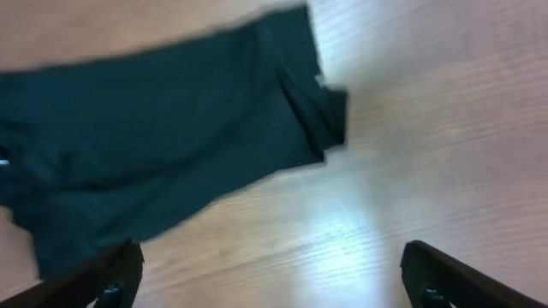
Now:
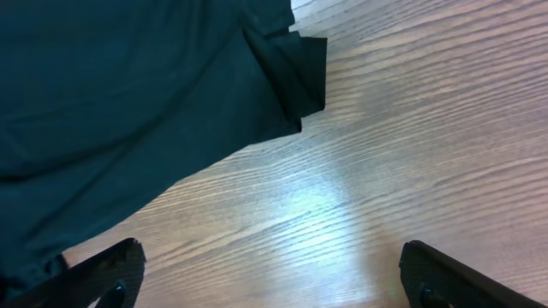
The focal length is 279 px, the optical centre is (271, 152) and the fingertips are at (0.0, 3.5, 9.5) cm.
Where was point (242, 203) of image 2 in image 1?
[273, 223]
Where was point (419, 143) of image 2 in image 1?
[432, 179]
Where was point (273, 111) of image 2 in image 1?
[300, 144]
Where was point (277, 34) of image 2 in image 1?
[310, 88]
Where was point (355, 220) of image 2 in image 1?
[374, 247]
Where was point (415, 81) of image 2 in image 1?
[425, 125]
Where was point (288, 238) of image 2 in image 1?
[312, 260]
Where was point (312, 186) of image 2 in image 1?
[335, 213]
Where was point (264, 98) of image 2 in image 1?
[293, 134]
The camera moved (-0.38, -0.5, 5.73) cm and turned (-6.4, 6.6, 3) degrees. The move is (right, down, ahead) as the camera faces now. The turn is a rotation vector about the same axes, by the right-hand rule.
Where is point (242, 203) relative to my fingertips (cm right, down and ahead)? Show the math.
Match in image 1: (273, 223)
Lens distortion: small, but the point shifts too little to triangulate reliably
Depth by eye ≈ 33.1 cm
Right of the camera = (x - centre x) · depth / focal length = (242 - 271) · 33.1 / 279 = -3.4 cm
Down from the camera = (y - centre y) · depth / focal length = (203 - 152) · 33.1 / 279 = 6.1 cm
From the fingertips = (right, down, depth) - fingertips = (-3.4, 6.1, 33.1) - (0.0, 3.5, 9.5) = (-3.4, 2.6, 23.6) cm
Between the fingers? no
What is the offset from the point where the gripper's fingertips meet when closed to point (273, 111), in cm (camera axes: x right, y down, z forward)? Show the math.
Match in image 1: (300, 144)
Lens distortion: small
Without the rotation = (300, 144) rotated by (6.4, -6.6, -3) degrees = (267, 112)
Parallax in x = 267 - 273 = -6 px, too small to triangulate
Depth by eye ≈ 28.3 cm
Right of the camera = (x - centre x) · depth / focal length = (273 - 271) · 28.3 / 279 = 0.2 cm
Down from the camera = (y - centre y) · depth / focal length = (111 - 152) · 28.3 / 279 = -4.2 cm
From the fingertips = (right, down, depth) - fingertips = (0.2, -4.2, 28.3) - (0.0, 3.5, 9.5) = (0.2, -7.7, 18.8) cm
Between the fingers? no
